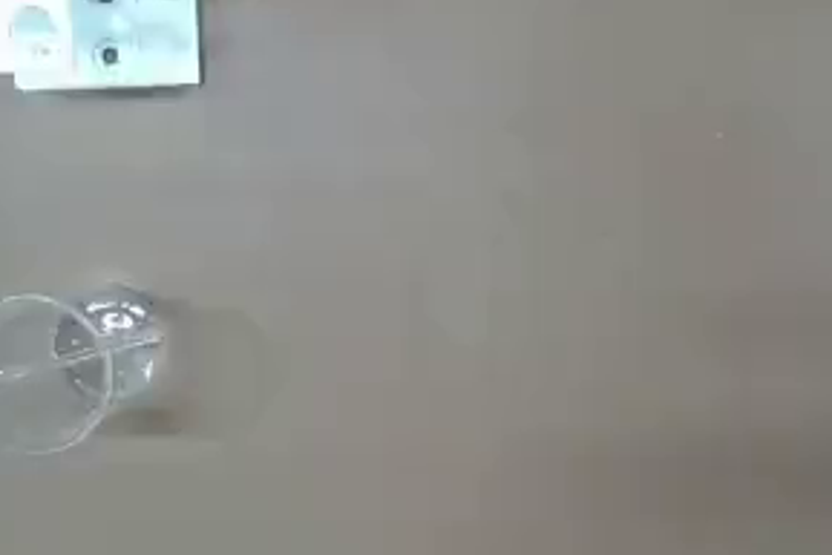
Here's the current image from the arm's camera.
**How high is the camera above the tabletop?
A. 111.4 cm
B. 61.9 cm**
B

